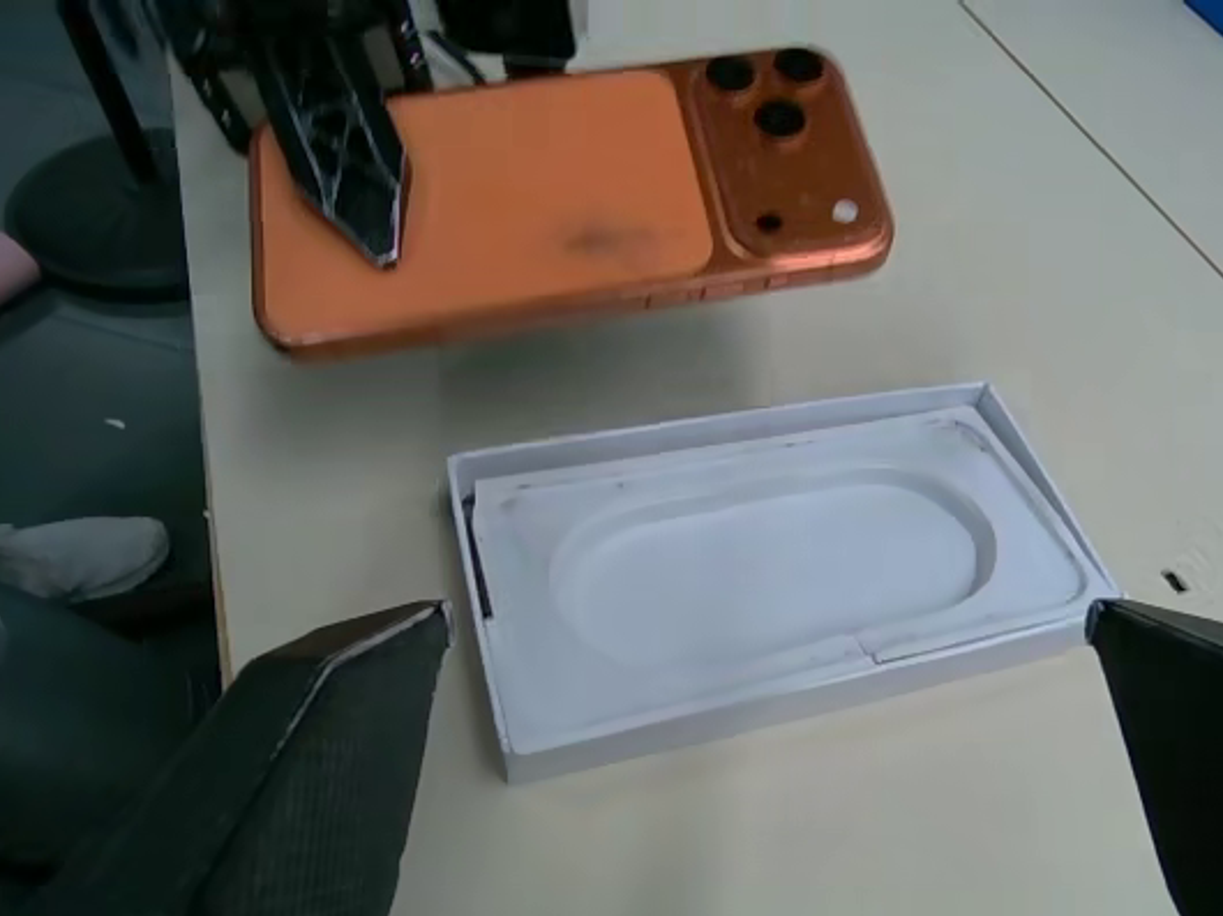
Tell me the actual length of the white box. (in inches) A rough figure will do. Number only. 7
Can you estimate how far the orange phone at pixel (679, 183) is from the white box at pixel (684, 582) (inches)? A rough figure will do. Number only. 4
